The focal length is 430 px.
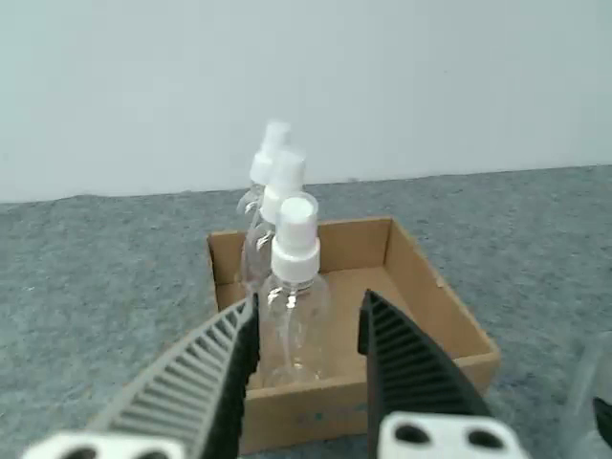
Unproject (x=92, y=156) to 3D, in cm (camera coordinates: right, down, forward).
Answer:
(-25.5, -8.7, 53.9)

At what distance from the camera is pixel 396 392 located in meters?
0.090

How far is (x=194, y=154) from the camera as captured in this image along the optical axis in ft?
1.852

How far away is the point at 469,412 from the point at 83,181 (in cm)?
57.3

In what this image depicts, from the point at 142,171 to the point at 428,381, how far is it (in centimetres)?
53.7

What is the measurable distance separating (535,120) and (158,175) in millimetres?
527

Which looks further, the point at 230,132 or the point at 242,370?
the point at 230,132

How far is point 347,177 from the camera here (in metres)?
0.625

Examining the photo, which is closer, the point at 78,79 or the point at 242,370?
the point at 242,370

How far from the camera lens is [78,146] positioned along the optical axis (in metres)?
0.528

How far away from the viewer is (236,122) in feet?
1.793

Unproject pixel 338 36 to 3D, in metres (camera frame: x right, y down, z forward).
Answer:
(0.047, -0.218, 0.499)

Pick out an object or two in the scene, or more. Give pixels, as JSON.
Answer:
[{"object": "box", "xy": [449, 330]}]

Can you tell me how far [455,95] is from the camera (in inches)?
22.55

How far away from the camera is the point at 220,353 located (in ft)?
0.332

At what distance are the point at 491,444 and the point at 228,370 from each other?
54 millimetres

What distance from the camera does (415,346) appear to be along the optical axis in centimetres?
9.9

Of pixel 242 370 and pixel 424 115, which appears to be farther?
pixel 424 115
